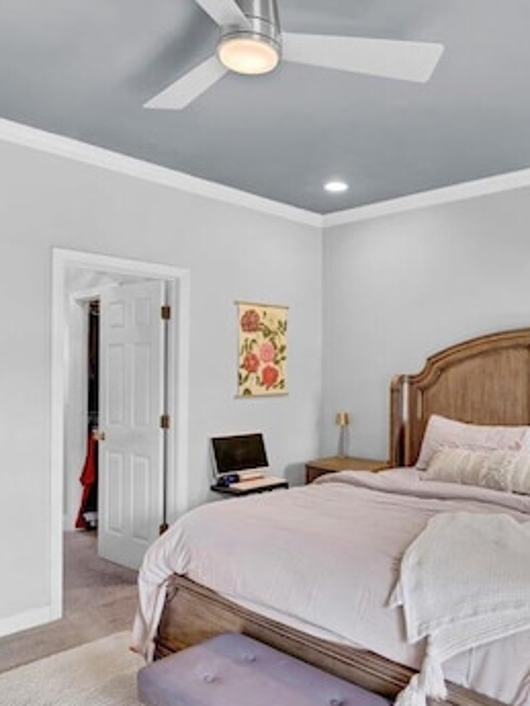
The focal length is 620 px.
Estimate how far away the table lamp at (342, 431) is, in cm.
507.8
